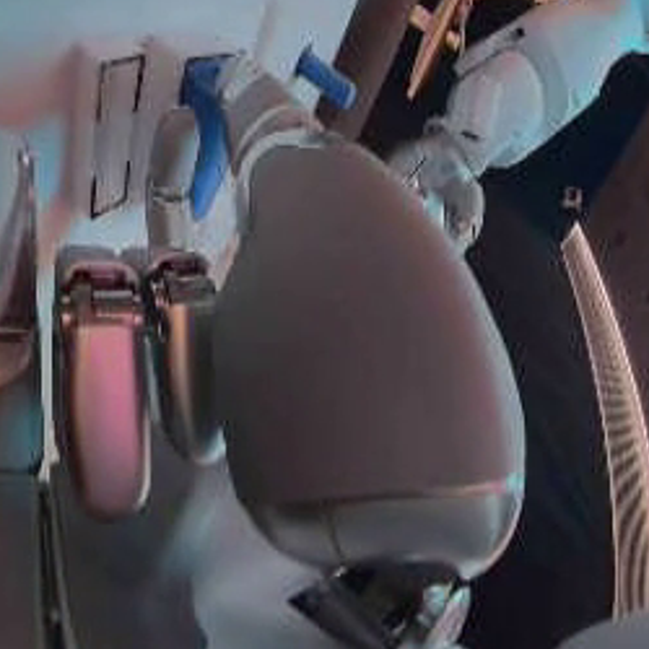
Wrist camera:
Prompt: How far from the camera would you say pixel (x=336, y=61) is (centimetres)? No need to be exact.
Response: 31

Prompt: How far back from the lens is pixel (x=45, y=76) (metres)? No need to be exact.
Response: 0.07

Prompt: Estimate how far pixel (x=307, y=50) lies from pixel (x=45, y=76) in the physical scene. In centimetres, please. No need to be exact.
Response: 19

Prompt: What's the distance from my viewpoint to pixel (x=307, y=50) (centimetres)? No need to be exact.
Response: 21

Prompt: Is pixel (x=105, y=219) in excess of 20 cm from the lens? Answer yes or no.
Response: No.

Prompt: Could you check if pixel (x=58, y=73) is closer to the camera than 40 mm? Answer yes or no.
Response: No.

